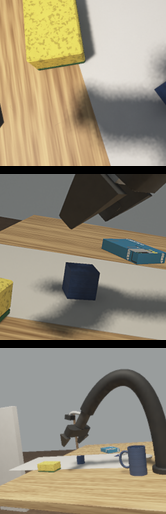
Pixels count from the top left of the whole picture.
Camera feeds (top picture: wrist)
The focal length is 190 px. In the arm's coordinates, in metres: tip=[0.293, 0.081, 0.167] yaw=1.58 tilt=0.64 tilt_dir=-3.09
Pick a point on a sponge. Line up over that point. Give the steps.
Sponge: at (52, 26)
Going straight down, the gripper lands at: (98, 115)
Error right in the picture ≈ -0.051 m
Error up in the picture ≈ 0.096 m
Picture right, in the arm's axes = (cos(yaw), sin(yaw)) = (cos(1.58), sin(1.58)) = (-0.009, 1.000)
Picture up, in the arm's axes = (-sin(yaw), cos(yaw)) = (-1.000, -0.009)
Move = error right × picture right + error up × picture up = -0.051 × (-0.009, 1.000) + 0.096 × (-1.000, -0.009) = (-0.096, -0.052) m
Target = tip + move = (0.293, 0.081) + (-0.096, -0.052) = (0.197, 0.029) m
Distance to move = √((-0.096)² + (-0.052)²) = 0.109 m
Already lined up (within 0.02 m)? 0.109 ≥ 0.02, so no
